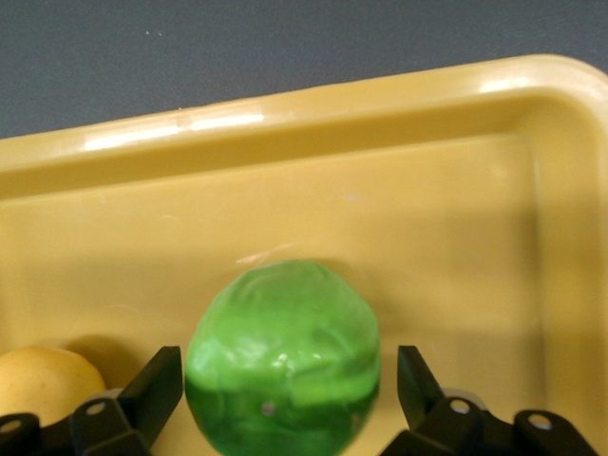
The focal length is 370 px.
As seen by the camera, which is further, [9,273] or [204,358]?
[9,273]

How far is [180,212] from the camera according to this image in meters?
0.18

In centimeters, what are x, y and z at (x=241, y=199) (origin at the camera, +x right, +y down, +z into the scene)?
(-3.1, -1.5, 17.9)

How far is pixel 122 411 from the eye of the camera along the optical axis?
107mm

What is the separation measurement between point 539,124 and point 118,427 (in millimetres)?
183

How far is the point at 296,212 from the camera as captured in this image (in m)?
0.18

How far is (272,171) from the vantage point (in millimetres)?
176

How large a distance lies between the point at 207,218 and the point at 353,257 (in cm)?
7.4

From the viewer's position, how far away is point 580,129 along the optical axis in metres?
0.14

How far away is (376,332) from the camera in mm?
143

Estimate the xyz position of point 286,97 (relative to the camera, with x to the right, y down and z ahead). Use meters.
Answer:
(-0.008, -0.052, 0.146)

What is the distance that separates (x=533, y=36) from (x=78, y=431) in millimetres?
217

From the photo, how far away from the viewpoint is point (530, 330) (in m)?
0.17

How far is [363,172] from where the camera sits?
0.17m

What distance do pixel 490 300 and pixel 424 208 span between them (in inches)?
2.10

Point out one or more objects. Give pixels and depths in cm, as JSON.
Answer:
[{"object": "potato", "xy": [43, 380], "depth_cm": 15.9}, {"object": "apple", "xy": [283, 356], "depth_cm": 11.4}]

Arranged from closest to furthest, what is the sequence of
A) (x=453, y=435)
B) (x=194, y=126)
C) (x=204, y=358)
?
(x=453, y=435)
(x=204, y=358)
(x=194, y=126)

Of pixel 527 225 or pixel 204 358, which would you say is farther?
pixel 527 225
